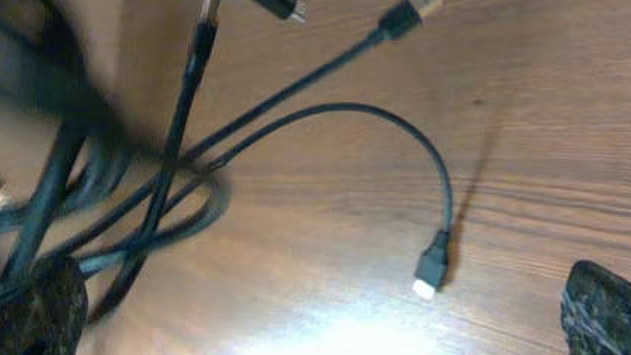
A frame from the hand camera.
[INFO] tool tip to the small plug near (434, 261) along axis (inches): 8.7
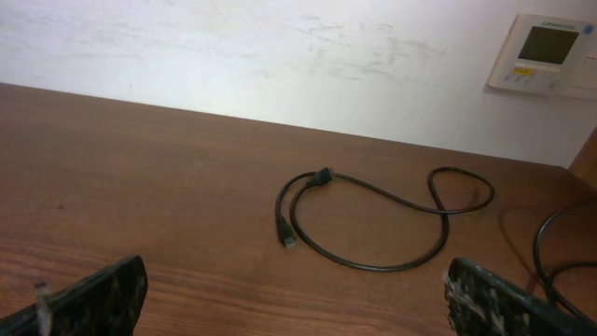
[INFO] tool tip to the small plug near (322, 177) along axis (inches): 12.9
